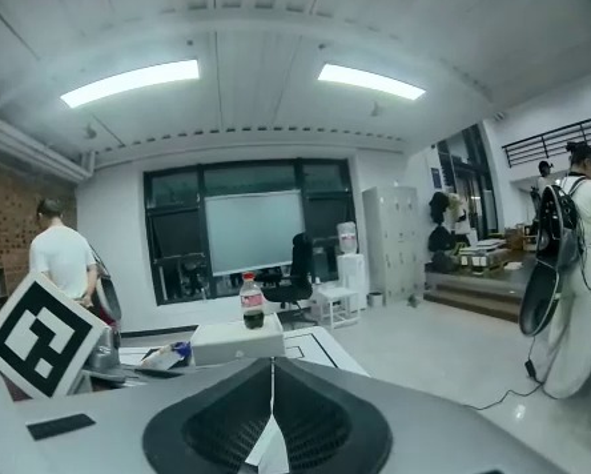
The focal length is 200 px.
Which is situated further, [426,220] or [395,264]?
[426,220]

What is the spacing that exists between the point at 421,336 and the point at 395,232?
5.498ft

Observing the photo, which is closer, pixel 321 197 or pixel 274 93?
pixel 274 93

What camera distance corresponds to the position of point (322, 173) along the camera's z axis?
369.3 centimetres

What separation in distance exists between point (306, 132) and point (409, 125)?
1.813 meters

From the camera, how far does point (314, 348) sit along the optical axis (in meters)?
0.513

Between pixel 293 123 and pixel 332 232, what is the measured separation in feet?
6.283

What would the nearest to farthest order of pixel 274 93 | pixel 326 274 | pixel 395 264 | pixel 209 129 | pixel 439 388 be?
pixel 439 388 < pixel 274 93 < pixel 209 129 < pixel 395 264 < pixel 326 274

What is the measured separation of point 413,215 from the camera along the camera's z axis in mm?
3196

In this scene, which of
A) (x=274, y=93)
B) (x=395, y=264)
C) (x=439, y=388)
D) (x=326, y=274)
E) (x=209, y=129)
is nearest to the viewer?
(x=439, y=388)

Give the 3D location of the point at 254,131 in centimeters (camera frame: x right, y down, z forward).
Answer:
(-59.2, -164.3, 293.5)

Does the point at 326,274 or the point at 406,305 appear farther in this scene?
the point at 326,274

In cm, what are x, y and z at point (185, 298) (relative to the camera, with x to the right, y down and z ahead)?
(-172.7, 96.0, 280.5)

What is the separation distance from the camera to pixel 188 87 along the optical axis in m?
1.754

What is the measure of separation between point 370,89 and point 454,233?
357.0 cm

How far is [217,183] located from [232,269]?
1.439m

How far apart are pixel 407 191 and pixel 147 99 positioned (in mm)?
3856

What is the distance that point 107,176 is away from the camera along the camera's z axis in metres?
2.313

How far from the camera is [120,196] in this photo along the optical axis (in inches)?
93.69

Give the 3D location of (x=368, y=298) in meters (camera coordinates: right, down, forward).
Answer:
(1.162, 0.956, 3.047)

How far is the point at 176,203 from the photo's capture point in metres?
2.883

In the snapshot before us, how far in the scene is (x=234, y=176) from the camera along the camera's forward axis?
322.7 cm

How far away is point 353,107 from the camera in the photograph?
2.647 metres
